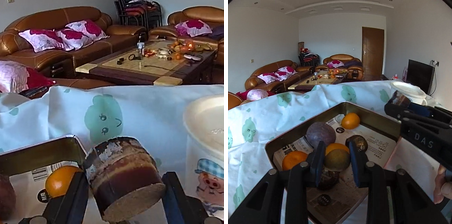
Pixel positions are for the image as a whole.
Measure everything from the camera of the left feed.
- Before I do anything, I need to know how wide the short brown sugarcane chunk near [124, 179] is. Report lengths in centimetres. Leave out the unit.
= 3.2
